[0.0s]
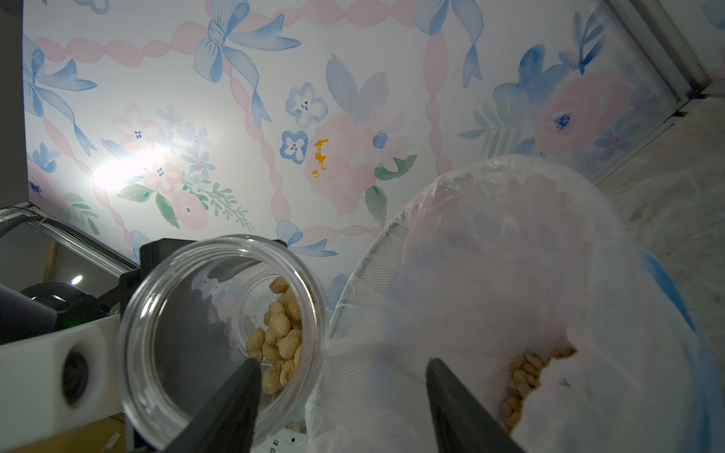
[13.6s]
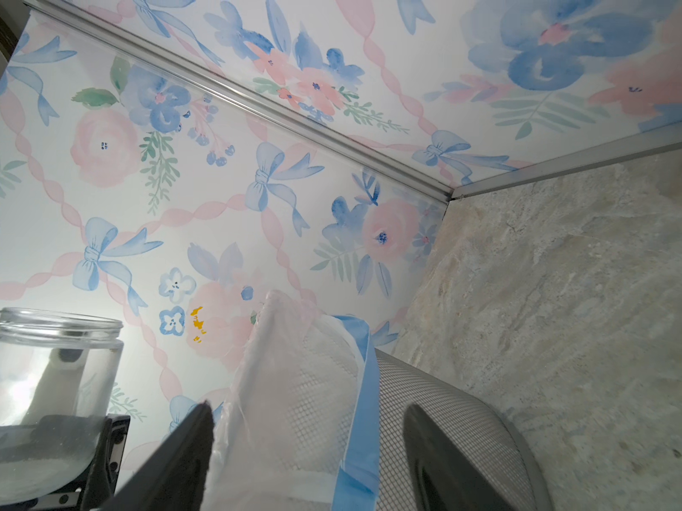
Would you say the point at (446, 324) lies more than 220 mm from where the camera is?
yes
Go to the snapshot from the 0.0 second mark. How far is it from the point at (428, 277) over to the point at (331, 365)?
roughly 143 mm
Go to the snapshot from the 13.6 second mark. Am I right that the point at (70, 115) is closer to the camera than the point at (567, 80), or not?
no
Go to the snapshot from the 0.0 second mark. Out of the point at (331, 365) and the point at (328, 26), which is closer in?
the point at (331, 365)
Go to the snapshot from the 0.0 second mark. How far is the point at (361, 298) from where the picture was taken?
roughly 314 mm
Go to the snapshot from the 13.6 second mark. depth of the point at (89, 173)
roughly 535 mm
